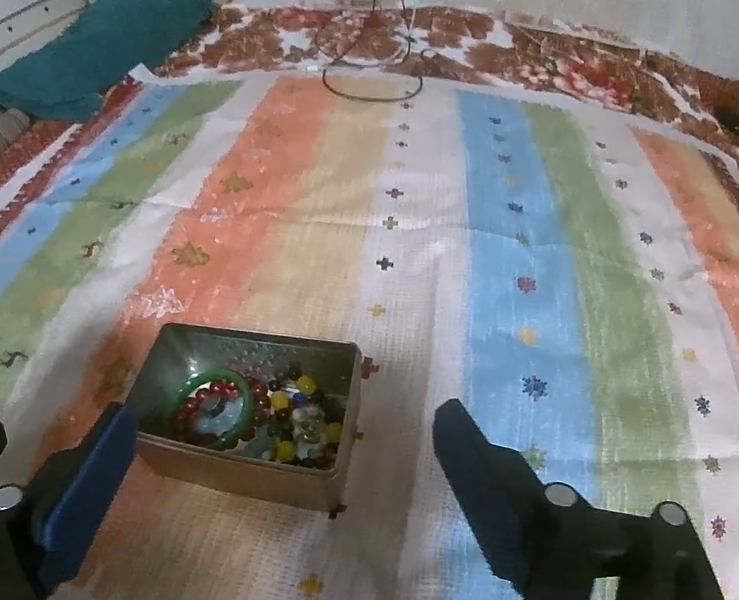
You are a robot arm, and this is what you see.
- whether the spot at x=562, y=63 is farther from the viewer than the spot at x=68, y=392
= Yes.
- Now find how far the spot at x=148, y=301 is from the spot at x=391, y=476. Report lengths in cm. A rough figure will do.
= 26
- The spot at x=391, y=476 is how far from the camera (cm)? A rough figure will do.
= 28
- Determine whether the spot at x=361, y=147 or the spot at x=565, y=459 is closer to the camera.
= spot at x=565, y=459
